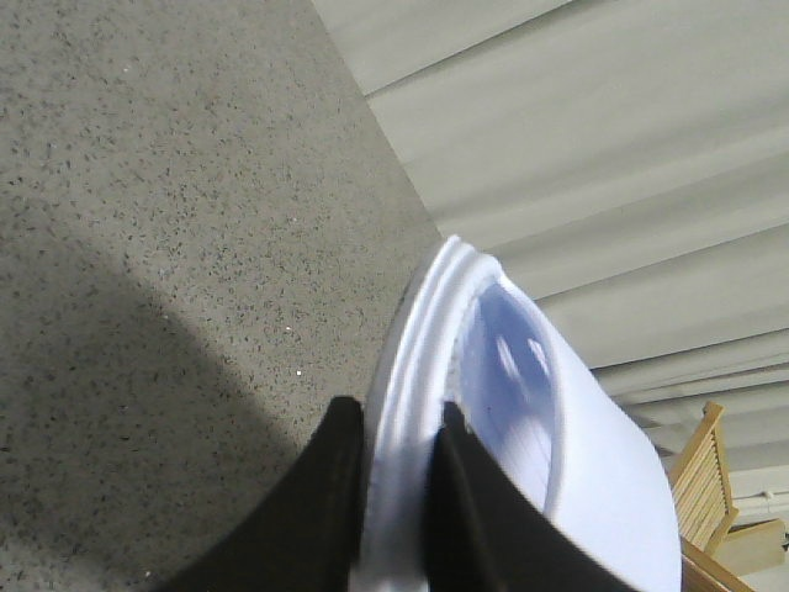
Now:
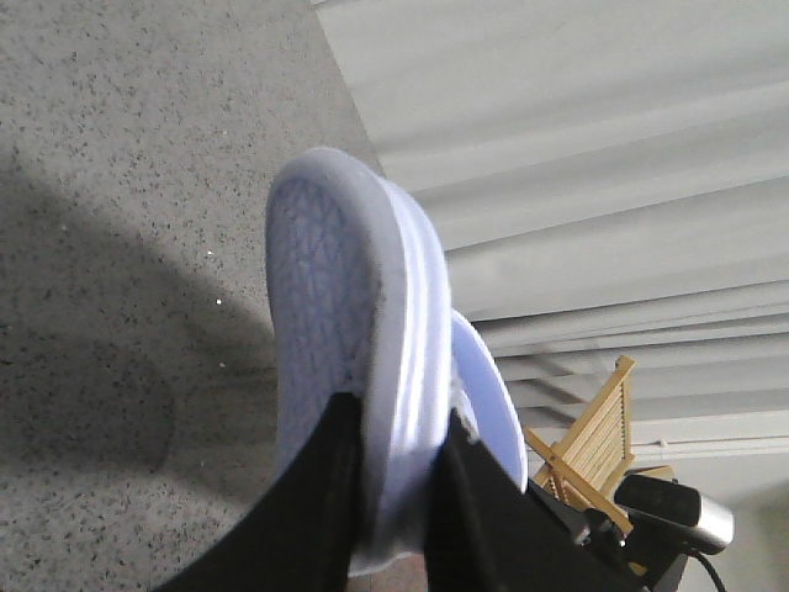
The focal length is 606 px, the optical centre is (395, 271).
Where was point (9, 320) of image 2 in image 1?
[126, 401]
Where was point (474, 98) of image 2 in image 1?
[521, 160]
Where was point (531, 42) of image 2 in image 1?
[572, 103]
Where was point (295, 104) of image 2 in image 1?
[354, 185]
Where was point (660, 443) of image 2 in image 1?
[765, 494]
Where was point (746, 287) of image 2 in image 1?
out of view
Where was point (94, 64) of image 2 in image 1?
[184, 176]
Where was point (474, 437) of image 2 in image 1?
on the gripper
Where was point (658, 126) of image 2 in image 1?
[711, 167]
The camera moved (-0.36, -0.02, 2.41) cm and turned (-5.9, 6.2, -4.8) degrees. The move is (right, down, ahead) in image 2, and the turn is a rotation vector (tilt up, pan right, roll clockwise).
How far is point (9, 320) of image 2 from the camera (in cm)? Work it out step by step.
Same point in image 1: (126, 401)
Lens distortion: small
Corrected for the turn = (126, 401) rotated by (5.9, -6.2, 4.8) degrees = (40, 316)
Disparity in x = 40 − 9 = 31 px
Pixels from centre = 40 − 395 = -355 px
Depth = (focal length × move right − pixels from centre × move ahead) / disparity = (606 × (-0.36) − (-355) × 2.41) / 31 = (-218.16 − (-855.55)) / 31 = 637.39 / 31 = 20.6 cm
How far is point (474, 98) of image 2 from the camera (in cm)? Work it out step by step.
Same point in image 1: (521, 160)
Lens distortion: small
Corrected for the turn = (521, 160) rotated by (5.9, -6.2, 4.8) degrees = (467, 105)
Disparity in x = 467 − 474 = -7 px, too small to triangulate
Depth ≈ 64.8 cm
